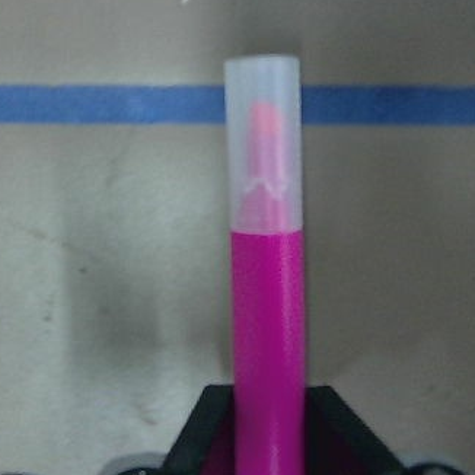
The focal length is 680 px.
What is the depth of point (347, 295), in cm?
17.8
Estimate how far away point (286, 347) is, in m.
0.146
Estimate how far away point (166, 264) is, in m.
0.179
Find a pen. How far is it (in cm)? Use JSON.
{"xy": [261, 83], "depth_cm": 15.0}
